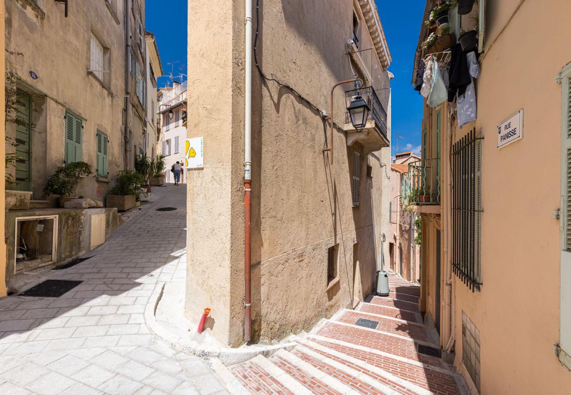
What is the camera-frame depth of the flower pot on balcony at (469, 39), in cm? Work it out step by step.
Edges: (468, 31), (468, 51)
True size across the line of sight ≈ 28.5 cm
Size in the image = 51 - 31 = 20 px
Focal length ≈ 300 px
Distance from the camera = focal length × true size / size in the image = 300 × 28.5 / 20 = 427.5 cm
